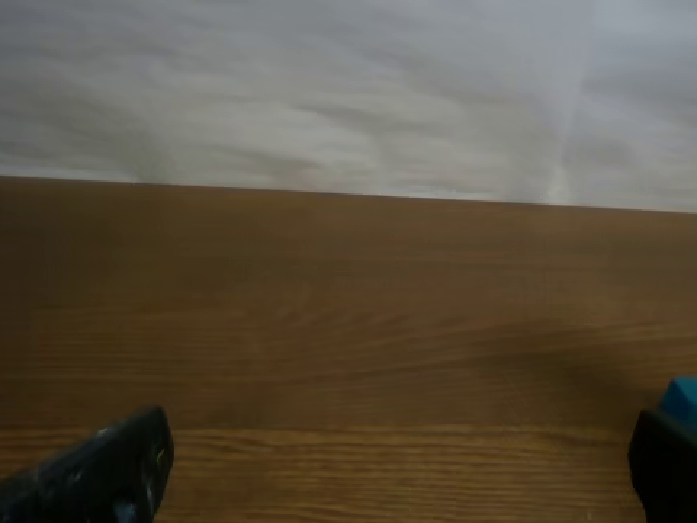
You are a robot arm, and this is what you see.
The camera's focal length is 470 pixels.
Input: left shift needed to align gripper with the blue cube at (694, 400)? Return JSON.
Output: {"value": false}
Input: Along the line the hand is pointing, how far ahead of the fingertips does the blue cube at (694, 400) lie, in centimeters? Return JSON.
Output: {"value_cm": 18.8}
